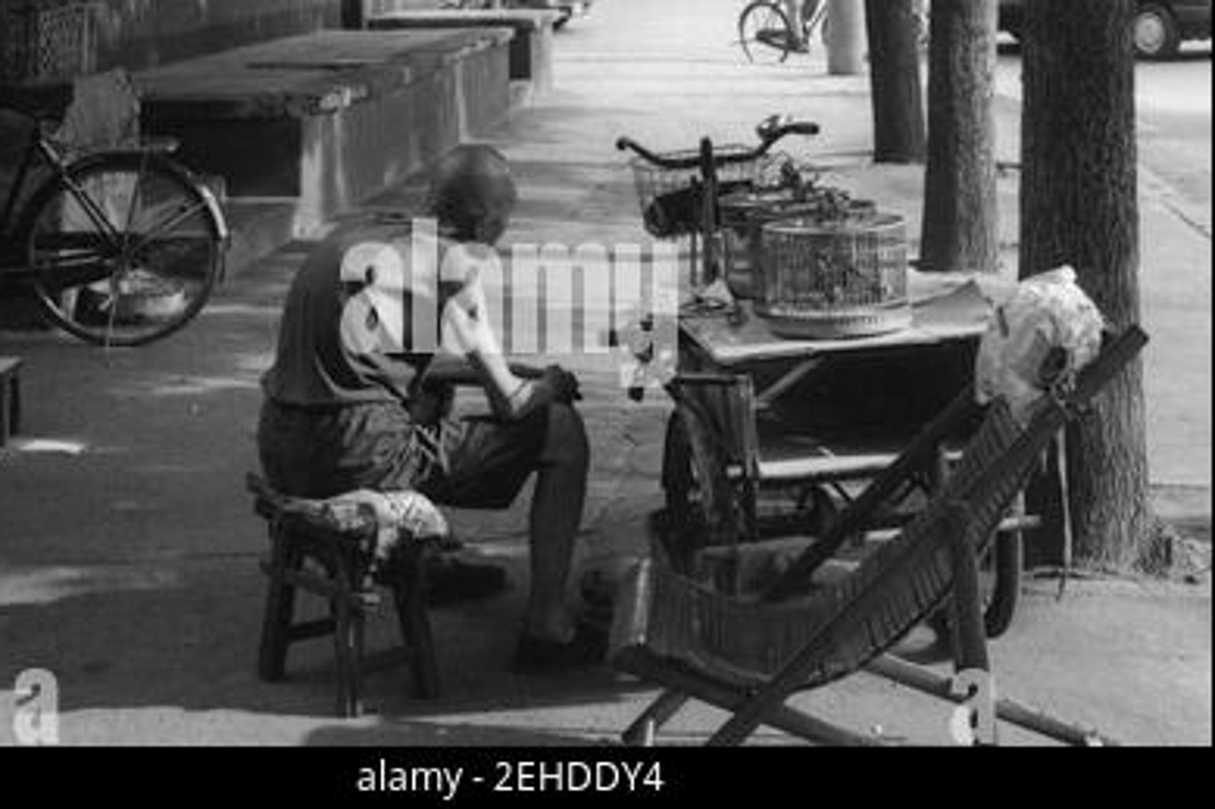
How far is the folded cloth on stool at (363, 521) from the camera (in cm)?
505.9
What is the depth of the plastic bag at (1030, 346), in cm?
429.7
